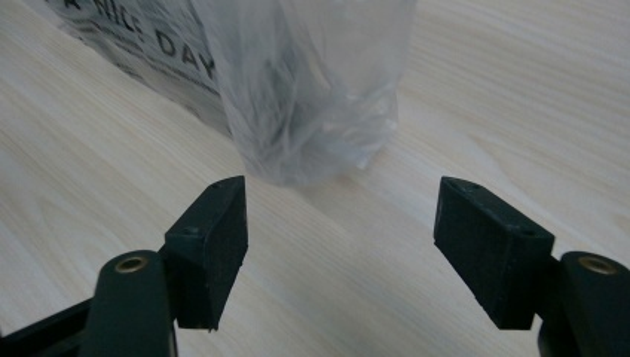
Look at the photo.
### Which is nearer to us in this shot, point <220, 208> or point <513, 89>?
Point <220, 208>

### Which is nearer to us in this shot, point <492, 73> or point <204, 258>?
Point <204, 258>

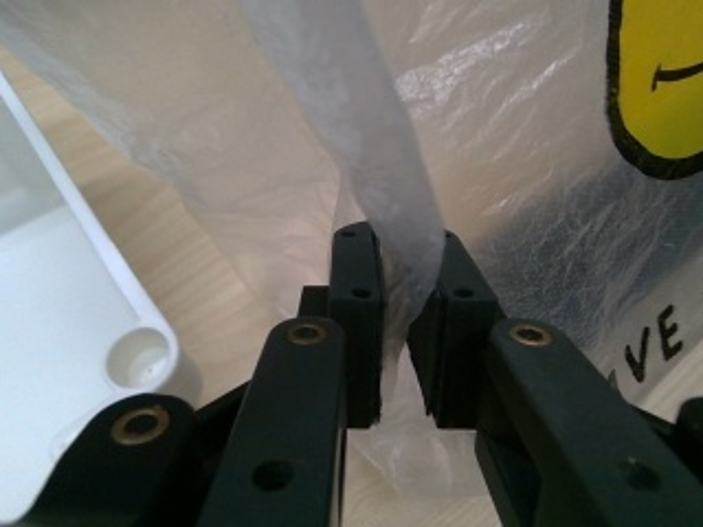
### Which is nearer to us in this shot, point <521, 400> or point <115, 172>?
Point <521, 400>

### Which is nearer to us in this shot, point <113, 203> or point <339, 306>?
Point <339, 306>

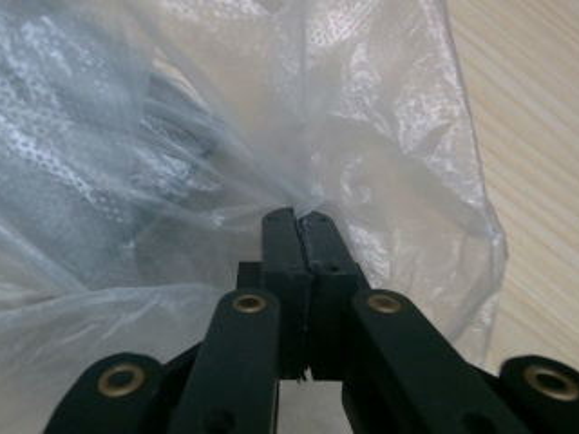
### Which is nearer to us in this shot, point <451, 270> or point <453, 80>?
Point <451, 270>

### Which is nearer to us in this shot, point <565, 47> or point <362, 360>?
Point <362, 360>

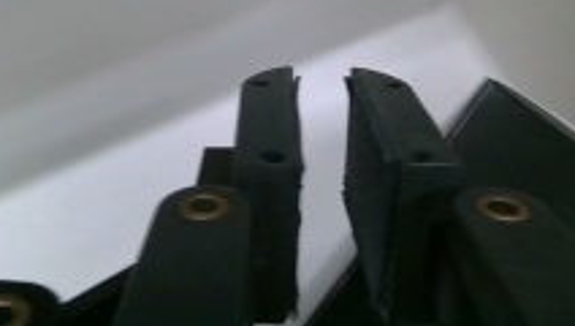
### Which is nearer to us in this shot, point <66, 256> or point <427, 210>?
Point <427, 210>

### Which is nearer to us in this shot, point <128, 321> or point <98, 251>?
Point <128, 321>

